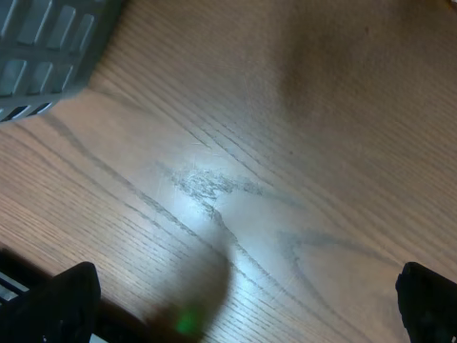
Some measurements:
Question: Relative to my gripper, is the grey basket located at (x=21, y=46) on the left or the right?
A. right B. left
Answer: B

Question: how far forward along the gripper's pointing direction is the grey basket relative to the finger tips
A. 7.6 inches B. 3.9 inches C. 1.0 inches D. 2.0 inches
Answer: B

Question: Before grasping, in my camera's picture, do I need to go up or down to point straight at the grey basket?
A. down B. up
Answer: B

